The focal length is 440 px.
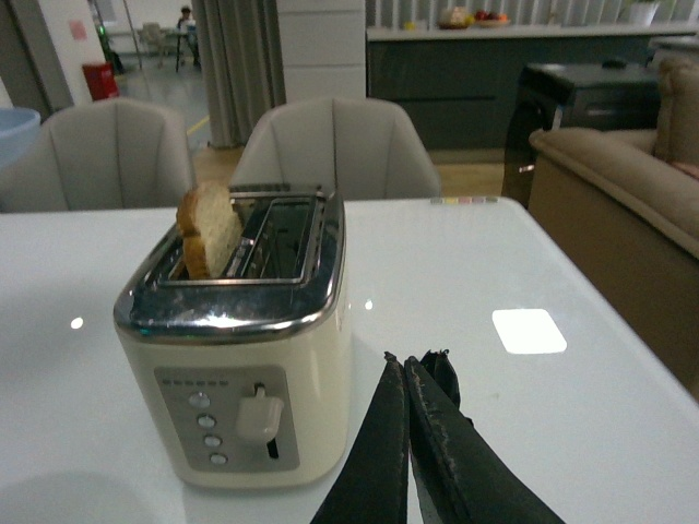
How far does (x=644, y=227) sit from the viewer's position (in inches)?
44.93

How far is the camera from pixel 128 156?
1.031 metres

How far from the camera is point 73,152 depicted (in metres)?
1.041

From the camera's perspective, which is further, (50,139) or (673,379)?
(50,139)

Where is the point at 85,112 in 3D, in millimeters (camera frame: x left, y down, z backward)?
(633, -368, -1025)

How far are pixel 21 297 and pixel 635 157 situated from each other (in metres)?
1.548

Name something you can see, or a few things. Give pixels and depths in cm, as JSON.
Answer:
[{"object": "toaster", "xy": [235, 372], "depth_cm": 27.5}, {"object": "sofa", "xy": [623, 209], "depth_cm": 123.3}, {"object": "bread", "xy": [209, 228], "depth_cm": 34.7}]

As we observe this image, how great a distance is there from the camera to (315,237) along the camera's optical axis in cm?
35.3

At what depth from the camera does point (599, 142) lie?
1.453 metres

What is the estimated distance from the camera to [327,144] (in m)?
1.052

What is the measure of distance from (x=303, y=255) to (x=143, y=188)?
34.04 inches

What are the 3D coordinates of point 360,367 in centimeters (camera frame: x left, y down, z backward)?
(-1.1, 11.4, -49.5)

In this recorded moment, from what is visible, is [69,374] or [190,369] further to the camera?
[69,374]

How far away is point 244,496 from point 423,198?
75.2 centimetres

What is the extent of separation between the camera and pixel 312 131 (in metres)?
1.039

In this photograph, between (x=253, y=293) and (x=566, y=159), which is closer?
(x=253, y=293)

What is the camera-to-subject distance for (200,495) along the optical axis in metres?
0.368

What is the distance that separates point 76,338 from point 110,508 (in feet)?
0.855
